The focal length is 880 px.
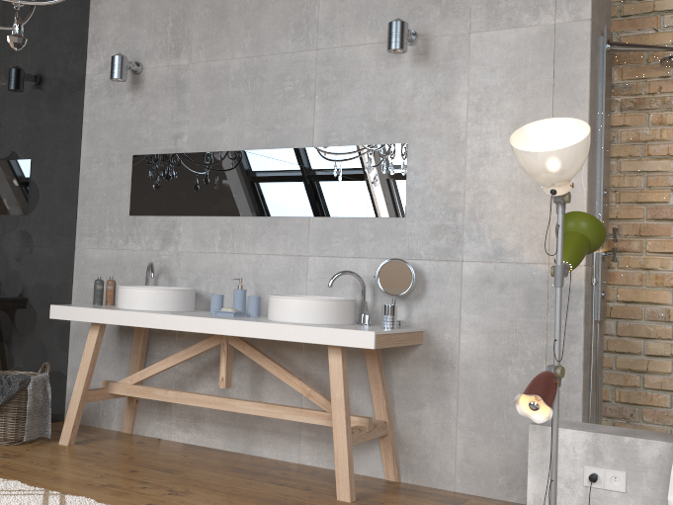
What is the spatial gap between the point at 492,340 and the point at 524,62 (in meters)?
1.33

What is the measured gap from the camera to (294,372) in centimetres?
474

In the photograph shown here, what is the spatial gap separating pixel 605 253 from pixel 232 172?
2304 millimetres

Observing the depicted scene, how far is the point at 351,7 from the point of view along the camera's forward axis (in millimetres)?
4670

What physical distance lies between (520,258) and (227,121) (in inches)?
73.9

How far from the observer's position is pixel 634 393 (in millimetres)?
3325

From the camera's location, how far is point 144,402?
521 cm

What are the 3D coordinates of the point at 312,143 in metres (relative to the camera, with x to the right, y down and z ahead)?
(-0.13, -0.59, 4.75)

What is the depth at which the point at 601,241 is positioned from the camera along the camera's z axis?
325cm

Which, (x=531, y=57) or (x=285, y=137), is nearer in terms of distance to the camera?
(x=531, y=57)

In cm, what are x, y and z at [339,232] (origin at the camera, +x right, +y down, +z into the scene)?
(1, -11, 464)

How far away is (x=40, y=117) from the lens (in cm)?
524

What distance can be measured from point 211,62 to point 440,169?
1594mm

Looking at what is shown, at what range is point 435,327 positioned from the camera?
437cm

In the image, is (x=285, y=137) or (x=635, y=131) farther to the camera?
(x=285, y=137)

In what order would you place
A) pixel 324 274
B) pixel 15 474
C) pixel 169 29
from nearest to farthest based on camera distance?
pixel 15 474 < pixel 324 274 < pixel 169 29

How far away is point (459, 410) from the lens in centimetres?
430

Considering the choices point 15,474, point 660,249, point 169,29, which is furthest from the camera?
point 169,29

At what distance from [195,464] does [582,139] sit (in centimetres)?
266

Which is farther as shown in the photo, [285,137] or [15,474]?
[285,137]

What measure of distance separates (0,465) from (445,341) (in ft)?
7.40

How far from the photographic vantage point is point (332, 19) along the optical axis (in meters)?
4.72

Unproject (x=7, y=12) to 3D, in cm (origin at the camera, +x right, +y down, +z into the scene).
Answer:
(-194, -141, 499)
